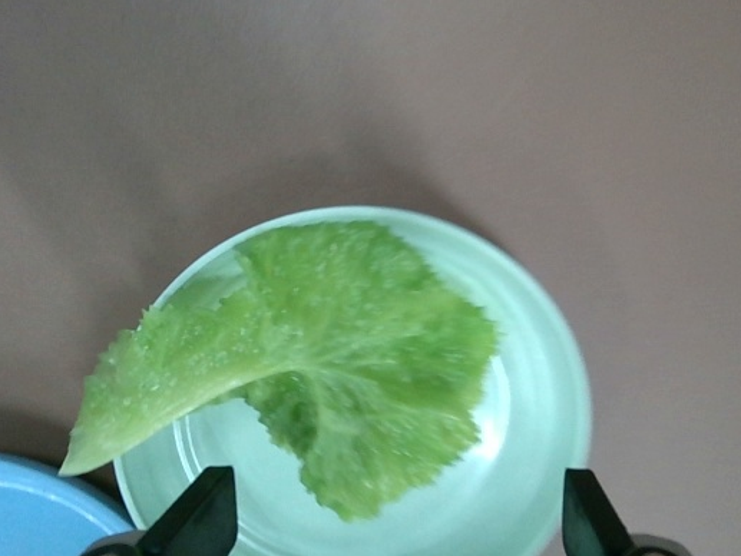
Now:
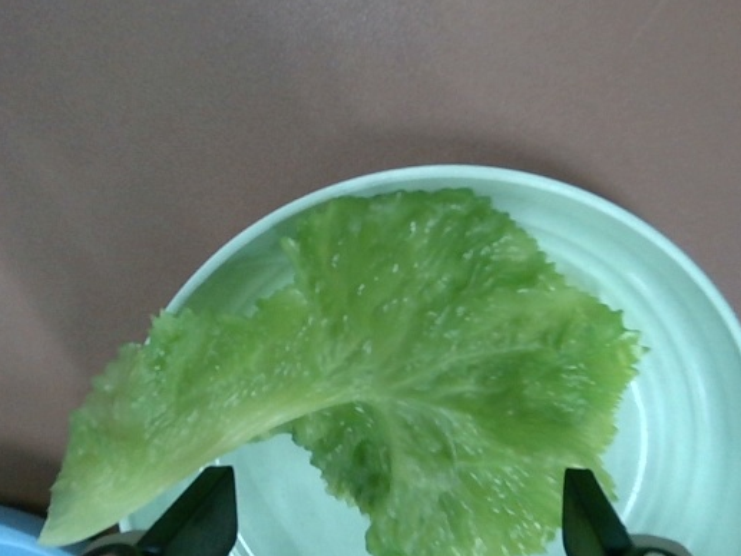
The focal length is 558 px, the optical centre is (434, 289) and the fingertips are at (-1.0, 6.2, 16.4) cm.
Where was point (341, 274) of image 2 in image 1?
[281, 280]
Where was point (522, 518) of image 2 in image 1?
[416, 458]
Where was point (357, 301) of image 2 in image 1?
[292, 299]
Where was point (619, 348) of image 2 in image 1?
[483, 334]
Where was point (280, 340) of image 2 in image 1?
[236, 327]
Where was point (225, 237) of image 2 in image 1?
[196, 254]
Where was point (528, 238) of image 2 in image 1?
[416, 255]
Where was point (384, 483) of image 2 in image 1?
[313, 433]
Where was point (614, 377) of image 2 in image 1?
[480, 354]
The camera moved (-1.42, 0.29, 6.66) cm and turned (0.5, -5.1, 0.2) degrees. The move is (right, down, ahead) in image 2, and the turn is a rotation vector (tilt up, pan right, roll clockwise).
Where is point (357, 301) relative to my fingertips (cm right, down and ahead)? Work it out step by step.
Match in image 1: (292, 299)
Lens distortion: small, but the shift is too small to rely on once the turn is undone
Depth by eye ≈ 15.0 cm
Right of the camera = (x - centre x) * depth / focal length = (357 - 434) * 15.0 / 558 = -2.1 cm
Down from the camera = (y - centre y) * depth / focal length = (301 - 289) * 15.0 / 558 = 0.3 cm
From the fingertips = (right, down, depth) - fingertips = (-2.1, 0.3, 15.0) - (-1.0, 6.2, 16.4) = (-1.1, -5.9, -1.4) cm
Between the fingers? no
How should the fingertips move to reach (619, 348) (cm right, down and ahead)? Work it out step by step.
Match in image 1: (483, 334)
Lens distortion: small
Corrected for the turn = (483, 334) rotated by (-0.5, 5.1, -0.2) degrees = (534, 339)
Disparity in x = 534 - 619 = -85 px
Pixels from centre = 534 - 434 = 100 px
Depth = (focal length * move right - pixels from centre * move ahead) / disparity = (558 * (-1.42) - 100 * 6.66) / (-85) = (-792.36 - 666) / (-85) = -1458.36 / (-85) = 17.2 cm
Right of the camera = (x - centre x) * depth / focal length = (619 - 434) * 17.2 / 558 = 5.7 cm
Down from the camera = (y - centre y) * depth / focal length = (348 - 289) * 17.2 / 558 = 1.8 cm
From the fingertips = (right, down, depth) - fingertips = (5.7, 1.8, 17.2) - (-1.0, 6.2, 16.4) = (6.7, -4.4, 0.8) cm
Between the fingers? no
